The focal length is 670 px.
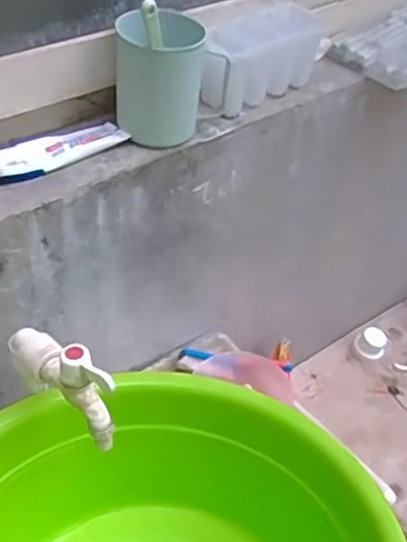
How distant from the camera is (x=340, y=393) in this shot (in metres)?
1.18

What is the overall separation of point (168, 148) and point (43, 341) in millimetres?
233

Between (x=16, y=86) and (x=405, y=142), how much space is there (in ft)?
2.12

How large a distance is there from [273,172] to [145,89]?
237 mm

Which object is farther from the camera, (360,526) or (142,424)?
(142,424)

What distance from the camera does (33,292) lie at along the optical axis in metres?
0.66

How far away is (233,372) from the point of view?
851 mm

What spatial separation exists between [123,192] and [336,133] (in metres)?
0.36

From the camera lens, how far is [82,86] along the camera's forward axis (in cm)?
67.4

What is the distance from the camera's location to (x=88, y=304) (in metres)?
0.73

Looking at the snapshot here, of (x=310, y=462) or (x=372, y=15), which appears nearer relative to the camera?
(x=310, y=462)

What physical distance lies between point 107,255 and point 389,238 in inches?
26.08

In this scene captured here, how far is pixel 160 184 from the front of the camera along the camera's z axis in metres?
0.70

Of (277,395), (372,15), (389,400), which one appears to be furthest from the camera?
(389,400)

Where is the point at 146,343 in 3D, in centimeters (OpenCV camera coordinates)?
(-7.1, 9.1, 83.5)

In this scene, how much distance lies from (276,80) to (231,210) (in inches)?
6.15

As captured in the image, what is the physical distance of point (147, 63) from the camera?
62.7cm

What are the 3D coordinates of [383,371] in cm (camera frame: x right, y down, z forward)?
(34.1, 19.0, 124.3)

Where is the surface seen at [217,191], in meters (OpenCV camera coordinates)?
(0.016, -0.090, 0.770)

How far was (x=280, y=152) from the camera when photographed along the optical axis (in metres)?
0.81

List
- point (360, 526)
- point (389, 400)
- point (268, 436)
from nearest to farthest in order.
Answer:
point (360, 526) < point (268, 436) < point (389, 400)

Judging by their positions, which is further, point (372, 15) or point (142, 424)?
point (372, 15)

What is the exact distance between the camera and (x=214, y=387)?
0.66m
